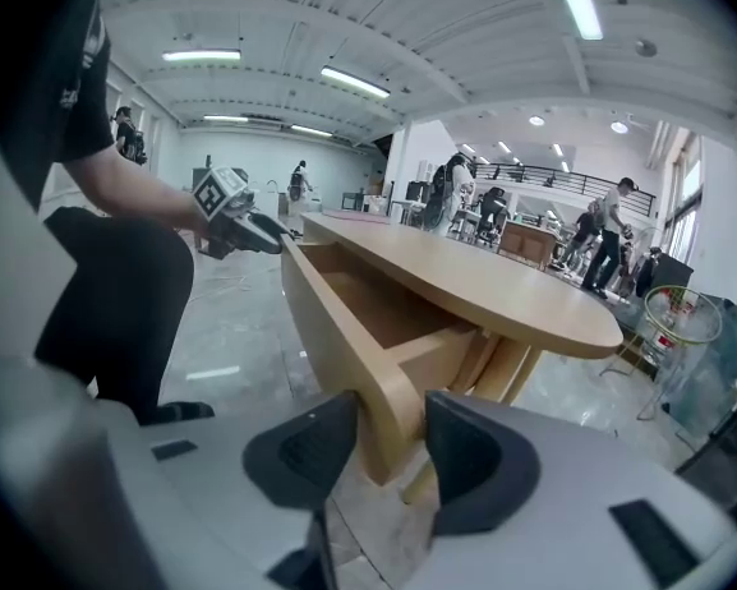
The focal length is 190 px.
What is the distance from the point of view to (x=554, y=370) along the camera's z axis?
0.687 m

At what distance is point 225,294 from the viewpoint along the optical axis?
37.06 inches

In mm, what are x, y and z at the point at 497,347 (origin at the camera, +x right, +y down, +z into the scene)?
(141, 60, 181)

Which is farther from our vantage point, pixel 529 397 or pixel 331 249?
pixel 529 397

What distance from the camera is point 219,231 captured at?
28.9cm

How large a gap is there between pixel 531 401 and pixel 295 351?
933mm

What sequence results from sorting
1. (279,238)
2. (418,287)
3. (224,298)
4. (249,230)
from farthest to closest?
(224,298) → (279,238) → (249,230) → (418,287)

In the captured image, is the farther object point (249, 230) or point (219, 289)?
point (219, 289)

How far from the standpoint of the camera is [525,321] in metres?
0.116

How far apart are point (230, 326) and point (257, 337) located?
0.497 ft

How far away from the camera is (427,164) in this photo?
461.6 cm

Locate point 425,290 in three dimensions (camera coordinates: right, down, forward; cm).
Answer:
(5.0, -0.4, 16.3)

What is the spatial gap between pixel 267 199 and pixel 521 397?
13.893 feet

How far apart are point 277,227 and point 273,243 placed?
74 millimetres

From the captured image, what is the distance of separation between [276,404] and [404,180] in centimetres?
477.1

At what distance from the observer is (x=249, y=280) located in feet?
3.724

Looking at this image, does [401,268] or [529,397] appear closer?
[401,268]

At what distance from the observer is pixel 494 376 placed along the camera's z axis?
0.188 m

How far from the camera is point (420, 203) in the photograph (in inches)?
136.04

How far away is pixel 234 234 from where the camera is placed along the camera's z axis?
303mm

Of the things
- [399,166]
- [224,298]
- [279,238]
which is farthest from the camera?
[399,166]

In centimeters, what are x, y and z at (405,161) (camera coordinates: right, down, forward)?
(78.1, -305.2, 379.0)

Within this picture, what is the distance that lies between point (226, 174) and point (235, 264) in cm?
129.4
